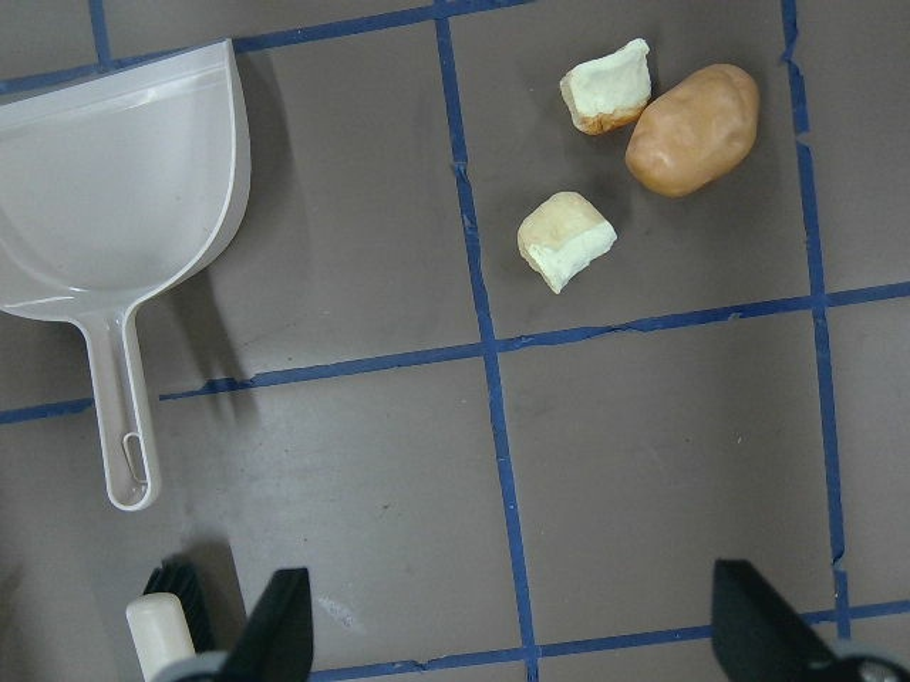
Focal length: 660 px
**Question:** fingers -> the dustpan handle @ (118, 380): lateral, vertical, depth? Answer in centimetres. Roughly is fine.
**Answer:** left by 23, up by 0 and forward by 26

